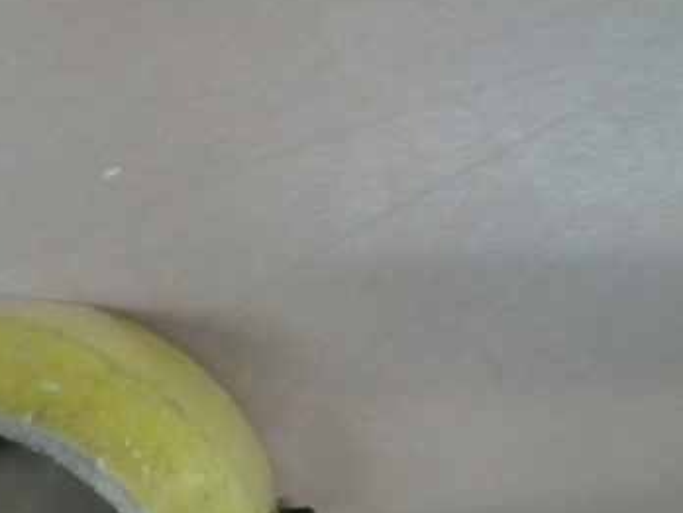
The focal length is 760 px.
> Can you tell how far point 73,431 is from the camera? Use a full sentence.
Point 73,431 appears at a camera distance of 106 mm.
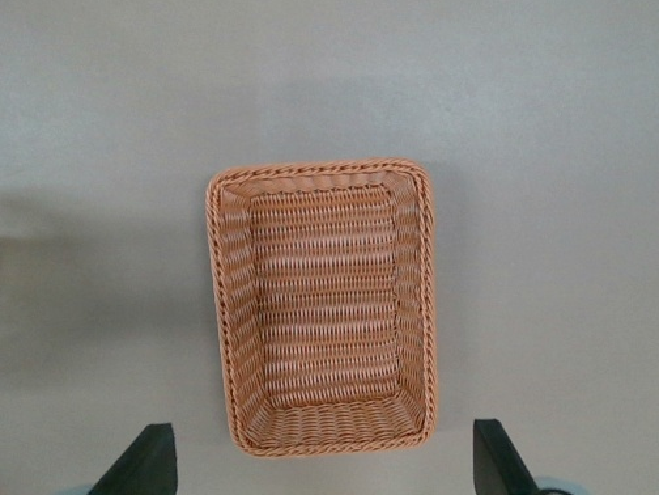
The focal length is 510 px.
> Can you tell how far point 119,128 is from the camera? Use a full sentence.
Point 119,128 appears at a camera distance of 602 mm.
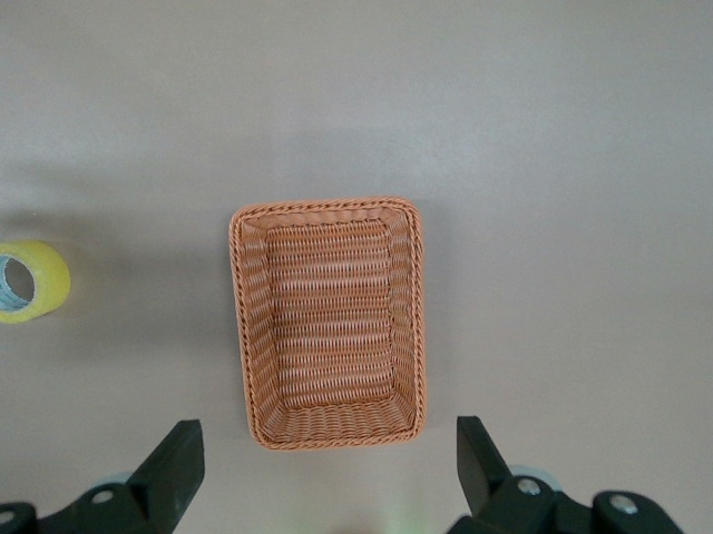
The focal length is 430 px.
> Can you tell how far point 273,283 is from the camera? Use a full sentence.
Point 273,283 appears at a camera distance of 614 mm.
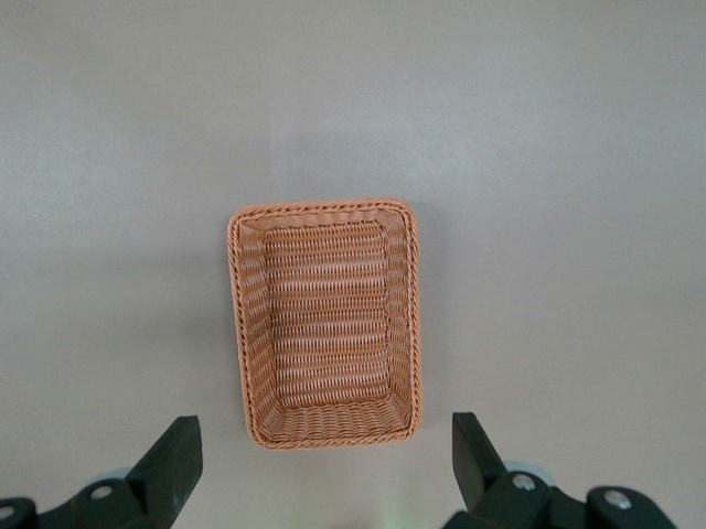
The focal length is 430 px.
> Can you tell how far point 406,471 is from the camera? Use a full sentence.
Point 406,471 appears at a camera distance of 675 mm.
